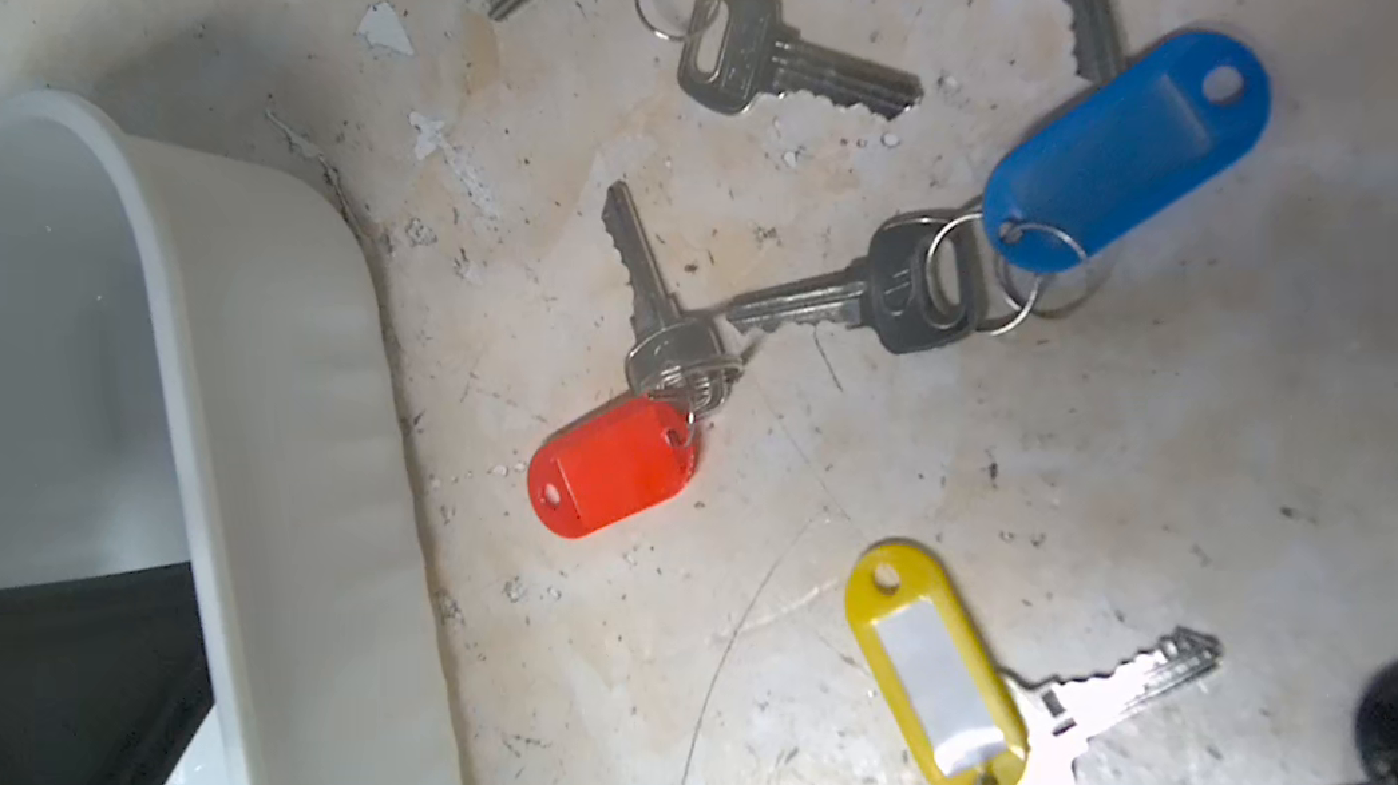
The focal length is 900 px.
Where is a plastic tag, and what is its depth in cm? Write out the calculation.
Location: (1163, 129)
Endpoints: (1086, 97), (1164, 208)
Apparent span = sqrt((1164 - 1086)^2 + (208 - 97)^2) = 136 px
Real span ≈ 2.1 cm
Depth = focal length * real span / apparent span = 900 * 2.1 / 136 = 13.9 cm
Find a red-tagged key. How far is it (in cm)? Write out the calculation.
Location: (618, 463)
Endpoints: (587, 416), (635, 513)
Apparent span = sqrt((635 - 587)^2 + (513 - 416)^2) = 108 px
Real span ≈ 2.3 cm
Depth = focal length * real span / apparent span = 900 * 2.3 / 108 = 19.2 cm
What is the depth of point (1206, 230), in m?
0.15
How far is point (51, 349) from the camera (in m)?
0.28
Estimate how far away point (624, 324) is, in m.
0.20
